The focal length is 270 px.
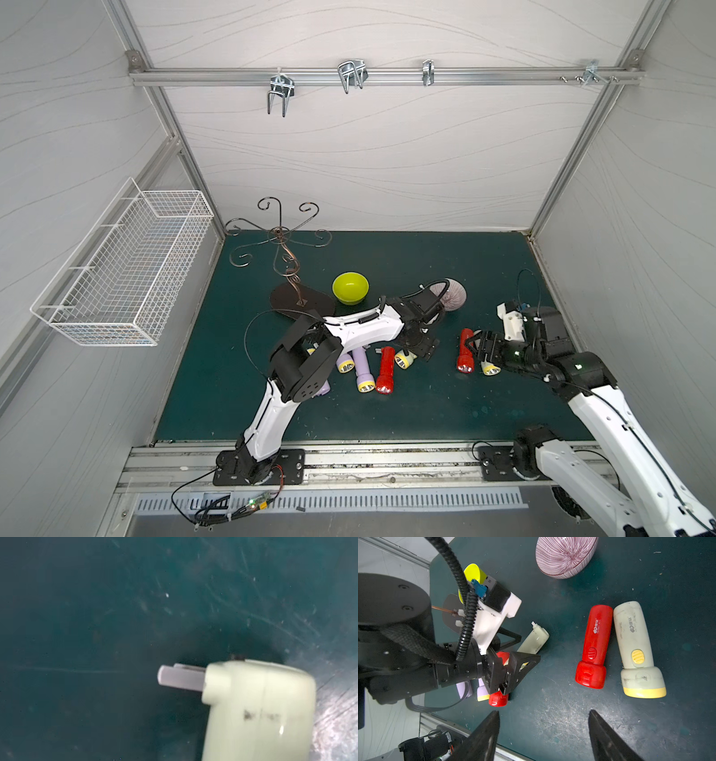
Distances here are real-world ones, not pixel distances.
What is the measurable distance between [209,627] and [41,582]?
6.2cm

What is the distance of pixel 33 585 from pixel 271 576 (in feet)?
0.29

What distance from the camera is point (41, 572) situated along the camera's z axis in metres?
0.12

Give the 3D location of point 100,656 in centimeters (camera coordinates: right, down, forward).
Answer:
(-2.8, 0.3, 11.9)

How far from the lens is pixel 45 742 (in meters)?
0.12

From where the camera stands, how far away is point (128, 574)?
11.5 centimetres

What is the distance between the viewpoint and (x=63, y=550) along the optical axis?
0.385 feet

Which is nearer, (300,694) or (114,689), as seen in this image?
(300,694)

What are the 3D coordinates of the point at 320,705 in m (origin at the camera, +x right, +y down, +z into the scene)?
(0.061, 0.023, 0.106)

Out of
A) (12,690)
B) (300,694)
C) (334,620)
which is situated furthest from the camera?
(12,690)

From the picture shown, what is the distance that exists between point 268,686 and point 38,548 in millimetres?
95

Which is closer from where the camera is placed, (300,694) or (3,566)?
(300,694)

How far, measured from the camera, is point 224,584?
0.11m

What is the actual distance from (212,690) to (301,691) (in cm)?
2.8

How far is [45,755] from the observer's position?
12.5cm

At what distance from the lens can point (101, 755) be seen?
4.81 inches

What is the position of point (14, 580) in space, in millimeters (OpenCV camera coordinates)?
(-56, -23, 121)

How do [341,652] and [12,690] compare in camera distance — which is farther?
[12,690]

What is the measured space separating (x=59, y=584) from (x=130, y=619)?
0.03 meters

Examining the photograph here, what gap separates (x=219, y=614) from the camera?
11.0 cm

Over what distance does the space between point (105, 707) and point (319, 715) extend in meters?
0.09

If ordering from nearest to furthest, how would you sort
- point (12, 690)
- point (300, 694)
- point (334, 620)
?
point (300, 694), point (334, 620), point (12, 690)

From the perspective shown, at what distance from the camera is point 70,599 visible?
0.389 feet
